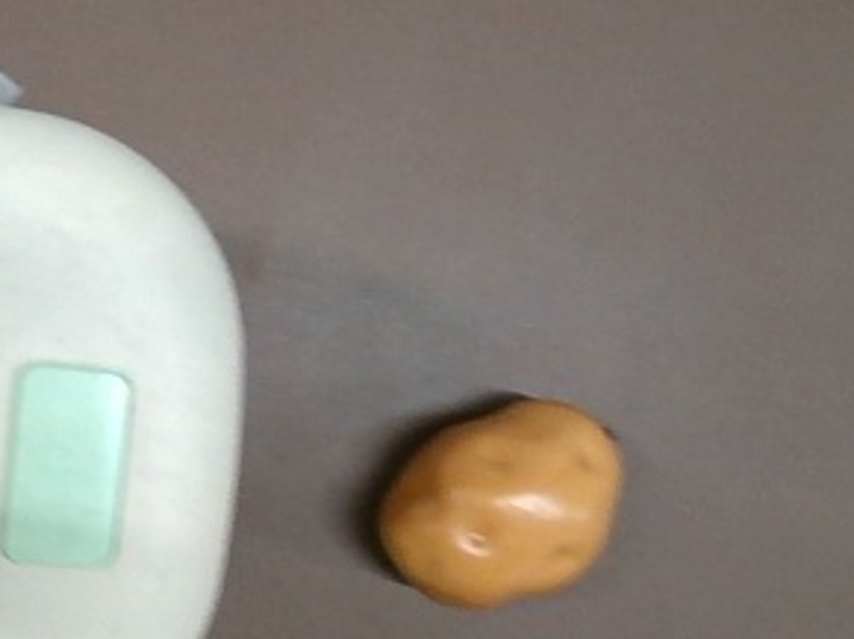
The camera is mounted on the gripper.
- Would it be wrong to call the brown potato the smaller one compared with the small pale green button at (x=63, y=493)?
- Yes
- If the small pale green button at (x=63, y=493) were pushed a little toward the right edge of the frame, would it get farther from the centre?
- No
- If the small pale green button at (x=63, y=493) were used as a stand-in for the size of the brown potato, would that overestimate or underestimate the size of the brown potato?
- Underestimate
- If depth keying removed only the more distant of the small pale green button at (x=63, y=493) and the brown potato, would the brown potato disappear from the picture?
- Yes
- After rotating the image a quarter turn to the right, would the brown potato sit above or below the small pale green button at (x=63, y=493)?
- Below
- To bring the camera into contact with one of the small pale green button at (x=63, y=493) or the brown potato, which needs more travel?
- The brown potato
